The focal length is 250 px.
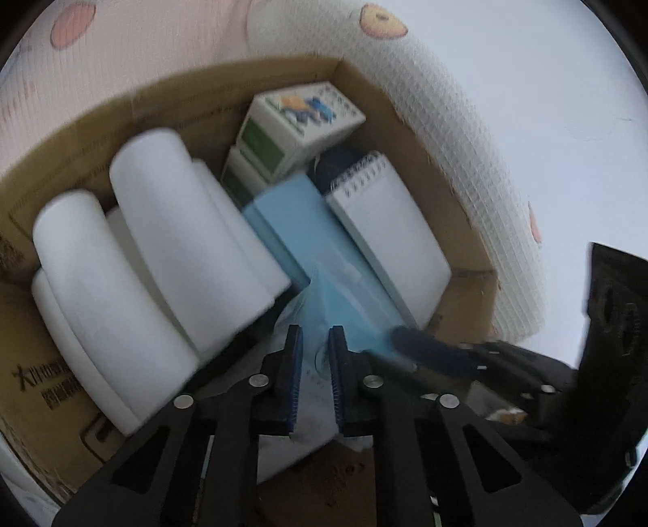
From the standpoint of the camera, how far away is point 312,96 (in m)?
0.139

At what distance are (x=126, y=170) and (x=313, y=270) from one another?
11.3 centimetres

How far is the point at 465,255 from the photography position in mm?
209

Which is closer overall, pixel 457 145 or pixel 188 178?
pixel 188 178

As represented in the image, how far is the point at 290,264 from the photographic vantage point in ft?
0.462

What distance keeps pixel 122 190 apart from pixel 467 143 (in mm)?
250

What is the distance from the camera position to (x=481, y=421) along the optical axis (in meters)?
0.053

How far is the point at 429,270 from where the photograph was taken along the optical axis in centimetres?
19.6

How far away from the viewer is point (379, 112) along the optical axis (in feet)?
0.538

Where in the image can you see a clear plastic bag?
[320,308]

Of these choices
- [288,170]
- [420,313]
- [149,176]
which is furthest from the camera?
[420,313]

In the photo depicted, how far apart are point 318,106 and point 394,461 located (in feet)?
0.595

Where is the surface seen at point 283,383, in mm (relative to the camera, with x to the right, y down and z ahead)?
(-13, 38, 77)

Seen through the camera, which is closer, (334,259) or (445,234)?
(334,259)

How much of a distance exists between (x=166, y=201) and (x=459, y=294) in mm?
239

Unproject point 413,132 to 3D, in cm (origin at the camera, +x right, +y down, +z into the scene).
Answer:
(7.3, -10.8, 16.5)

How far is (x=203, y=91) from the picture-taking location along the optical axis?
8.9cm

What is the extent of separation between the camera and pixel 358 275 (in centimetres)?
16.1
